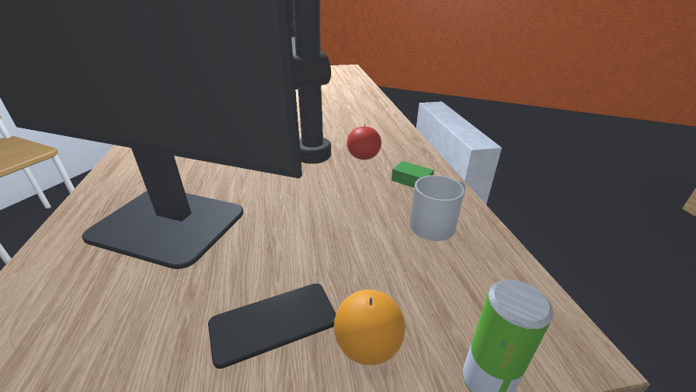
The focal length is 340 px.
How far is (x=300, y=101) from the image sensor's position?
741 millimetres

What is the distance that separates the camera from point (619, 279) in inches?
64.02

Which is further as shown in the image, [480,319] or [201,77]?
[201,77]

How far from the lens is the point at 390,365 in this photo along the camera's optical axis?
15.34 inches

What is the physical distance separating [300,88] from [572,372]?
0.639m

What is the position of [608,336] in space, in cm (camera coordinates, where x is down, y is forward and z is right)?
(56.1, 137.2, 104.3)

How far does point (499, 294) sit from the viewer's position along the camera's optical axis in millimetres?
306

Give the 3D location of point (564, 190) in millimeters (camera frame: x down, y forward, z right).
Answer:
(-39, 2291, 1446)

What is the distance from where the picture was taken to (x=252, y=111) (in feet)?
1.367

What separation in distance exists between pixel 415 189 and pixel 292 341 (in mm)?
296

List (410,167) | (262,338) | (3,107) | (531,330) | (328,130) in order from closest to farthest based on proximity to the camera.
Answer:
(531,330), (262,338), (410,167), (328,130), (3,107)

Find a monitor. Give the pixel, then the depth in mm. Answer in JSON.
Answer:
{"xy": [158, 102], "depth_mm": 457}

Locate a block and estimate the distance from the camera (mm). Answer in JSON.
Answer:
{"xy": [409, 173], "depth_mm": 702}

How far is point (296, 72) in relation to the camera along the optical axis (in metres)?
0.690

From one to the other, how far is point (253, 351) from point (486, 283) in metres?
0.328

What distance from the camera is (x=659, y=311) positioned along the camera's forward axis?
4.836 ft

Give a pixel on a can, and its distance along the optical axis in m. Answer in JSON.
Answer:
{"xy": [506, 337], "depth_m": 0.296}

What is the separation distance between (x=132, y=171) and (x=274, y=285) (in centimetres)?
49.9

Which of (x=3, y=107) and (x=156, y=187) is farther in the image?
(x=3, y=107)

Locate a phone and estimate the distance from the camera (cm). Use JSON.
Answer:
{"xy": [269, 324], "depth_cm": 42.5}

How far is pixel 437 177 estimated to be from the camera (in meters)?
0.591
